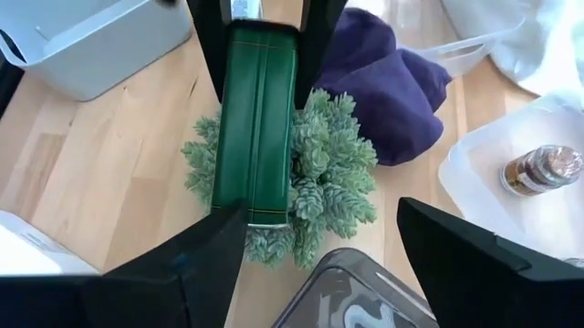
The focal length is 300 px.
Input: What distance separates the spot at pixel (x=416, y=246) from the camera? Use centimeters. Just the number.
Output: 9.2
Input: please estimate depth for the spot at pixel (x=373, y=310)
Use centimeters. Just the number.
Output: 28.4
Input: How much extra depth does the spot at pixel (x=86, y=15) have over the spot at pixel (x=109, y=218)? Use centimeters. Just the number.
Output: 8.6
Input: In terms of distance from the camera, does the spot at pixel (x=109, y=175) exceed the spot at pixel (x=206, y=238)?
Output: Yes
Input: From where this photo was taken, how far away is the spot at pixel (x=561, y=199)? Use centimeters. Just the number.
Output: 31.4
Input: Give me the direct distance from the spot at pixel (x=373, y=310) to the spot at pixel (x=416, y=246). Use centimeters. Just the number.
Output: 22.7
